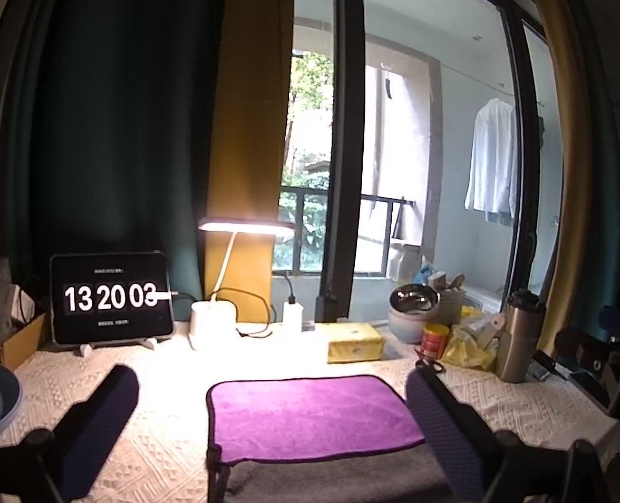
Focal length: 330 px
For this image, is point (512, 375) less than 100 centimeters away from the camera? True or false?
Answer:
true
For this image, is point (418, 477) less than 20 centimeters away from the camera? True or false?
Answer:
false
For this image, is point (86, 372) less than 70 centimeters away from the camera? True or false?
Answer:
true
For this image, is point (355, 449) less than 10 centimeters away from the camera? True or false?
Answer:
false
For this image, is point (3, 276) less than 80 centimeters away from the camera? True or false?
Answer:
true
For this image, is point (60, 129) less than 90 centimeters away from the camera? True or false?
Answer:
true
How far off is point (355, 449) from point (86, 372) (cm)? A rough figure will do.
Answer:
43
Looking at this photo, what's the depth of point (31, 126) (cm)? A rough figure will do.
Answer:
45
